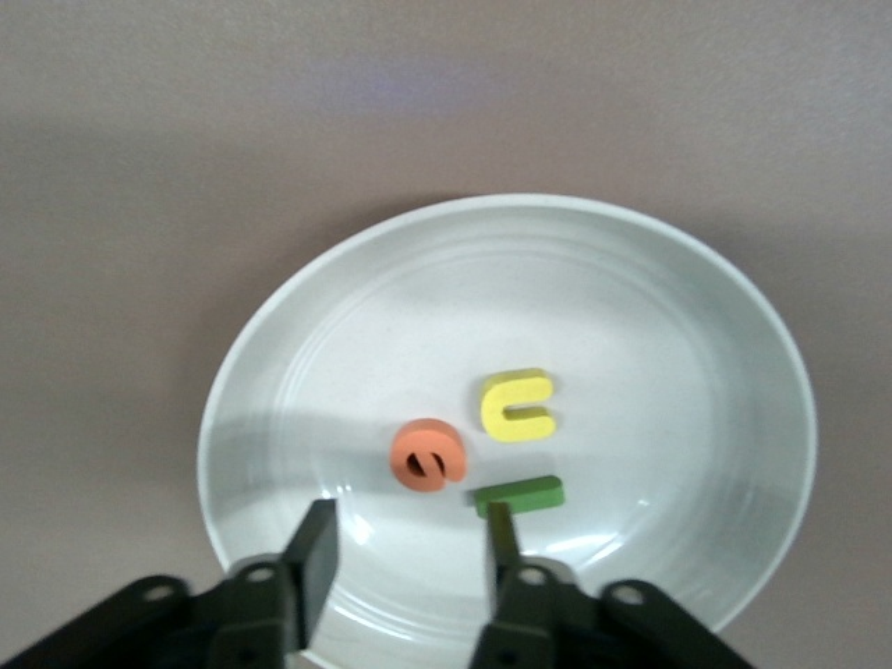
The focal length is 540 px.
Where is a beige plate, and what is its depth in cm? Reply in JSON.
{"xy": [725, 363], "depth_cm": 17.0}
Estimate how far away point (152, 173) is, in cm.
15.9
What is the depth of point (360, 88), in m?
0.15
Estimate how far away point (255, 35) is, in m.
0.15
